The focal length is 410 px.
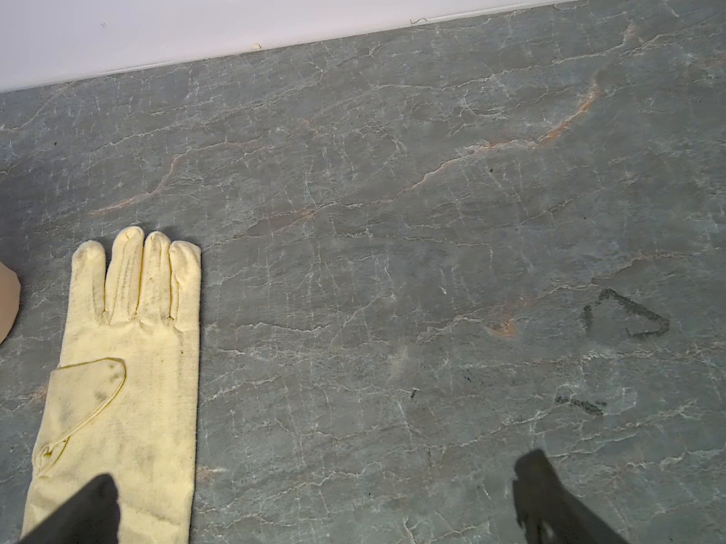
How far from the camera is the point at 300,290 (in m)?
0.332

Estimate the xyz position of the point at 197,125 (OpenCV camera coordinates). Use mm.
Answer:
(-179, -148, 423)

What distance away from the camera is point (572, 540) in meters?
0.082

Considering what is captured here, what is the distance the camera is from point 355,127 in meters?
0.389

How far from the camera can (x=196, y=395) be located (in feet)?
1.000

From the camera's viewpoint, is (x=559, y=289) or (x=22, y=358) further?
(x=22, y=358)

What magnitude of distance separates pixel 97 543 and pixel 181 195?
0.355 m

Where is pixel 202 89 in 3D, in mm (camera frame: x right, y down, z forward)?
(-182, -193, 443)

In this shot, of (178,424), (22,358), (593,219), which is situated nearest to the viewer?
(178,424)

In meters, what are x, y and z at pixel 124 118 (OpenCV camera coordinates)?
(-0.277, -0.166, 0.445)

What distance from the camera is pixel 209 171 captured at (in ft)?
1.296

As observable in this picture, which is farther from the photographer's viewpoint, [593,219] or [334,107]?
[334,107]

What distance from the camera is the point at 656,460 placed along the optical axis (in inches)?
10.25

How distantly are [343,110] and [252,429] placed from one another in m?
0.281

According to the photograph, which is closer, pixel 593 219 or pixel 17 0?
pixel 593 219

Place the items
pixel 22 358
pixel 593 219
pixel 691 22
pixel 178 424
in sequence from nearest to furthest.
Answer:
pixel 178 424 → pixel 593 219 → pixel 22 358 → pixel 691 22

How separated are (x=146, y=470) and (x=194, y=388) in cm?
6.2

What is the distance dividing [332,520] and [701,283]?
0.920 ft

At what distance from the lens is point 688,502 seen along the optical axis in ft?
0.825

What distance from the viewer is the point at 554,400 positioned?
27.9 centimetres

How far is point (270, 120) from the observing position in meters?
0.408

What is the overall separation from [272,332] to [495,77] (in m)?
0.292

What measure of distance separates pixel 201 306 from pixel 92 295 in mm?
104
